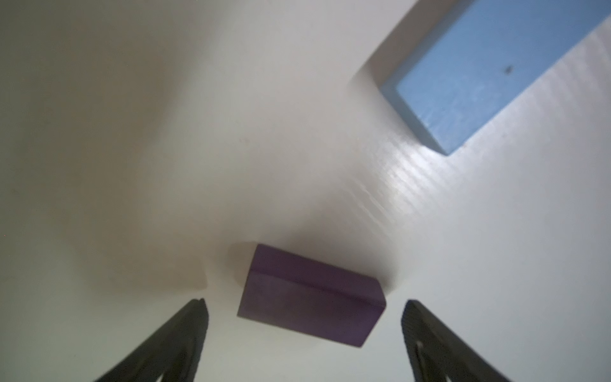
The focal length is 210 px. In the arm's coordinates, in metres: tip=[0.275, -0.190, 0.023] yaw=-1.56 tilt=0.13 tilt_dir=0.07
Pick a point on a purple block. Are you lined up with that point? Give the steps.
Purple block: at (302, 295)
Going straight down, the gripper lands at: (305, 310)
Offset right in the image ≈ -0.001 m
Offset up in the image ≈ 0.011 m
Image right, in the arm's axes = (cos(yaw), sin(yaw)) = (cos(-1.56), sin(-1.56)) = (0.011, -1.000)
Image up, in the arm's axes = (-sin(yaw), cos(yaw)) = (1.000, 0.011)
Move = offset right × image right + offset up × image up = -0.001 × (0.011, -1.000) + 0.011 × (1.000, 0.011) = (0.011, 0.001) m
Target = tip + move = (0.275, -0.190) + (0.011, 0.001) = (0.286, -0.189) m
Distance to move = √(0.011² + 0.001²) = 0.011 m
Lined up (within 0.02 m)? 0.011 < 0.02, so yes
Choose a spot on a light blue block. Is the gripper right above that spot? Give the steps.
Light blue block: at (493, 45)
Going straight down, the gripper lands at: (305, 310)
Offset right in the image ≈ 0.049 m
Offset up in the image ≈ 0.094 m
Image right, in the arm's axes = (cos(yaw), sin(yaw)) = (cos(-1.56), sin(-1.56)) = (0.011, -1.000)
Image up, in the arm's axes = (-sin(yaw), cos(yaw)) = (1.000, 0.011)
Move = offset right × image right + offset up × image up = 0.049 × (0.011, -1.000) + 0.094 × (1.000, 0.011) = (0.095, -0.048) m
Target = tip + move = (0.275, -0.190) + (0.095, -0.048) = (0.370, -0.238) m
Distance to move = √(0.095² + (-0.048)²) = 0.106 m
Lined up (within 0.02 m)? 0.106 ≥ 0.02, so no
